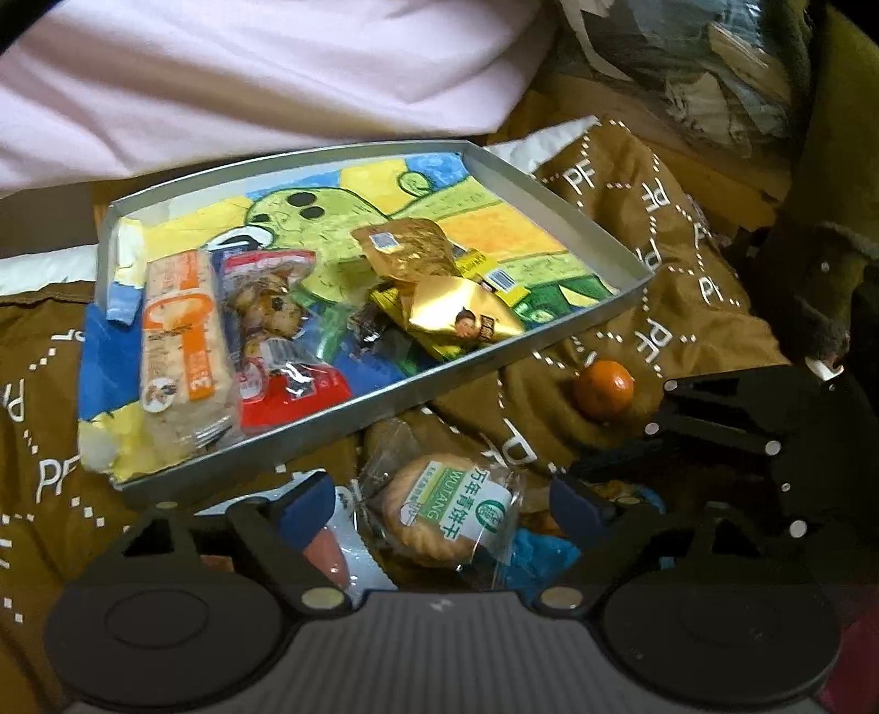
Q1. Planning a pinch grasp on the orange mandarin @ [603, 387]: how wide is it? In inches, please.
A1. 1.3 in.

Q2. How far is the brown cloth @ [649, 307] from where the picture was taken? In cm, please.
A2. 30.5 cm.

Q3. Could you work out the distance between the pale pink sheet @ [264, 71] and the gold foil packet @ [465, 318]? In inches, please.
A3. 10.1 in.

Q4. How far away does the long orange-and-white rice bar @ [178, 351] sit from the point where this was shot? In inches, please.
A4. 5.0 in.

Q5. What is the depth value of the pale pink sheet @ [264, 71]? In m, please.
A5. 0.222 m.

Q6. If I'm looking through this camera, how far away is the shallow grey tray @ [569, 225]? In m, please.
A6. 0.323 m.

